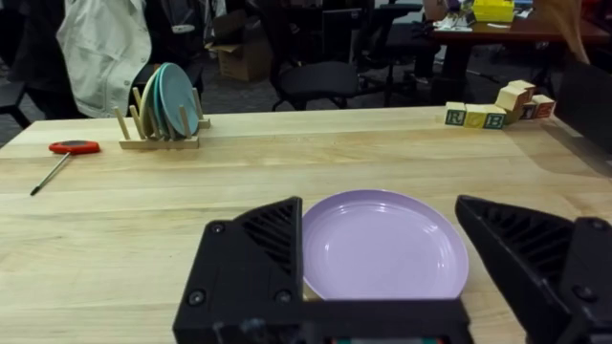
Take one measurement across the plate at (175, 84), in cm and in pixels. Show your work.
True size ≈ 11.6 cm
Edges: (170, 63), (184, 135)
Size in the image = √((184 - 170)² + (135 - 63)²) = 73 px
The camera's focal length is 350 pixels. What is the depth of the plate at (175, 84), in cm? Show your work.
Distance from the camera = focal length · true size / size in the image = 350 · 11.6 / 73 = 55.6 cm
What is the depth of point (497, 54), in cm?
348.2
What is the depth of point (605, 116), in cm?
45.4
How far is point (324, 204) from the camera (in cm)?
41.4
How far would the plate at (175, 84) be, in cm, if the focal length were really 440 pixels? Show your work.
Distance from the camera = focal length · true size / size in the image = 440 · 11.6 / 73 = 69.9 cm
